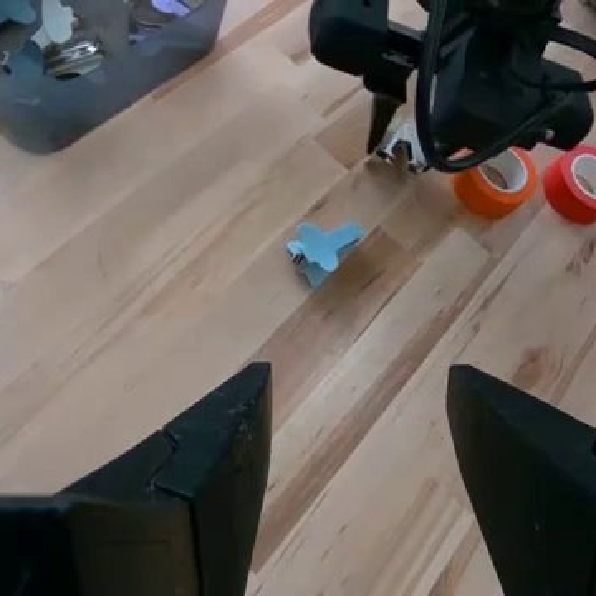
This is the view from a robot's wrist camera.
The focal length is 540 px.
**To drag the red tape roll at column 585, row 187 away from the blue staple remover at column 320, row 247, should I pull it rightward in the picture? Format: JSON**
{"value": "yes"}

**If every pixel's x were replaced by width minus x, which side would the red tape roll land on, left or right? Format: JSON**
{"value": "left"}

